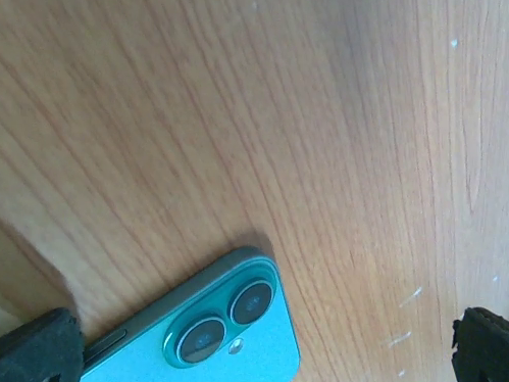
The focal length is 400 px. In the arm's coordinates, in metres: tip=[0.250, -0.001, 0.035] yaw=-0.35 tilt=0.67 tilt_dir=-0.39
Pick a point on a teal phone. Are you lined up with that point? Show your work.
Teal phone: pixel (193, 369)
Going straight down, the gripper lands at: (218, 285)
Gap right in the picture ≈ -0.010 m
Gap up in the picture ≈ -0.027 m
Picture right, in the arm's axes = (cos(yaw), sin(yaw)) = (cos(-0.35), sin(-0.35)) = (0.939, -0.343)
Picture up, in the arm's axes = (-sin(yaw), cos(yaw)) = (0.343, 0.939)
Move = gap right × picture right + gap up × picture up = -0.010 × (0.939, -0.343) + (-0.027) × (0.343, 0.939) = (-0.019, -0.022) m
New position = tip + move = (0.250, -0.001) + (-0.019, -0.022) = (0.231, -0.023) m
Length of the move = √((-0.019)² + (-0.022)²) = 0.029 m
Lined up (within 0.02 m)? 0.029 ≥ 0.02, so no
